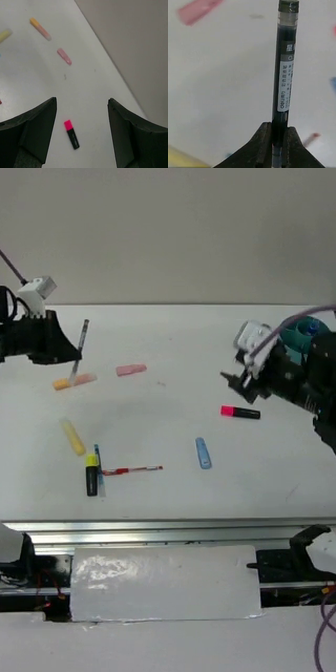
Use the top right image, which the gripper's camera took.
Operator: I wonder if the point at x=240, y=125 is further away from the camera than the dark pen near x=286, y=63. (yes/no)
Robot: Yes.
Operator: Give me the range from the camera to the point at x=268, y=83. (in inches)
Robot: Roughly 17 inches.
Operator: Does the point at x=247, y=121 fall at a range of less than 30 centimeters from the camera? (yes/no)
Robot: No.
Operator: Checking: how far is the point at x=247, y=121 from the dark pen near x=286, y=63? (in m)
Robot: Roughly 0.31 meters.
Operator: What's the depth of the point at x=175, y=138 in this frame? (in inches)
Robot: Roughly 15 inches.
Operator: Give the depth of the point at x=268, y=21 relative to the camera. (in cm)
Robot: Roughly 46 centimeters.
